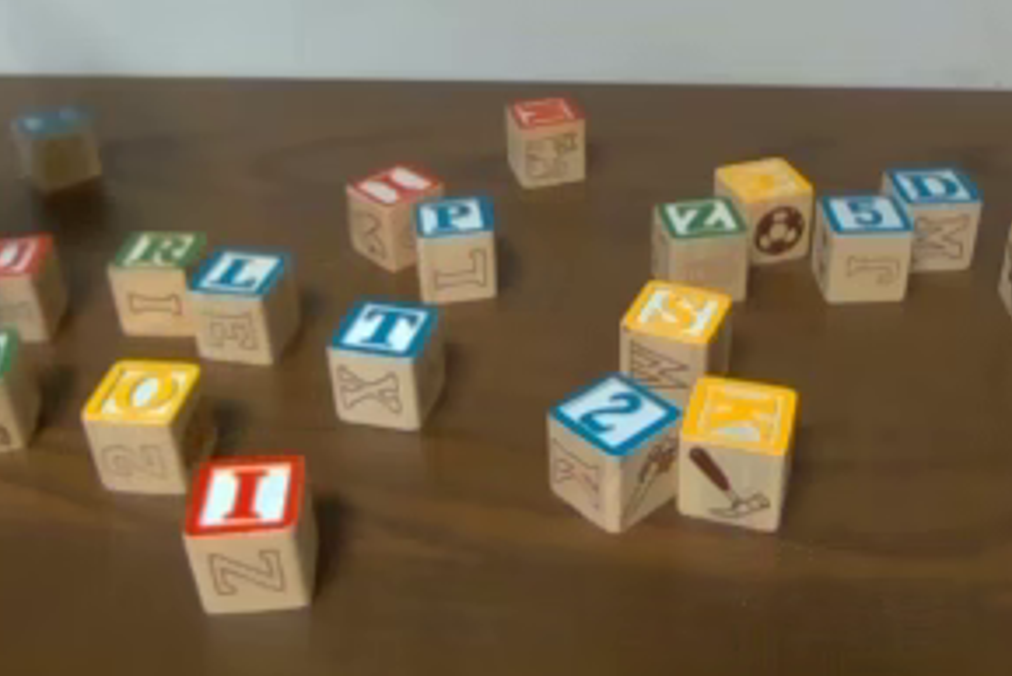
- gripper opening for the J-marked block at (614, 429): 4 cm.
